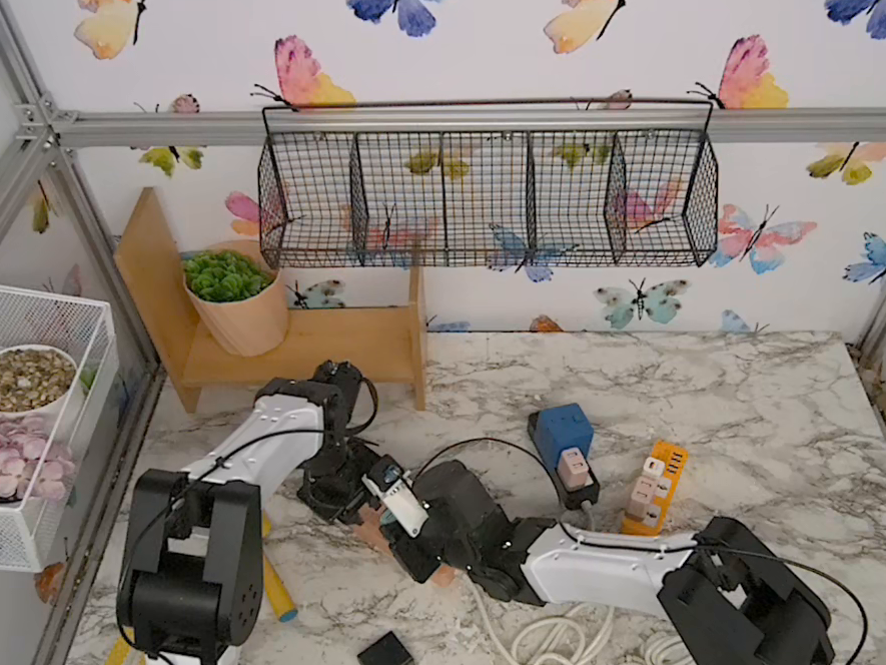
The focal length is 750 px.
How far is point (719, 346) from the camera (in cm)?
123.4
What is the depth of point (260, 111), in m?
0.922
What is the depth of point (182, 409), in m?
1.140
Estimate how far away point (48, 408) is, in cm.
68.8
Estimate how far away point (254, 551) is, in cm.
57.7
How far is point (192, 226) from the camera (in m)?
1.094
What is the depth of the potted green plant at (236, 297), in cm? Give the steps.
True size ≈ 13.9 cm
Opposite edges: (185, 297), (287, 297)
Size in pixels = 287 - 185 = 102 px
Depth = focal length × true size / size in pixels = 750 × 13.9 / 102 = 102.2 cm
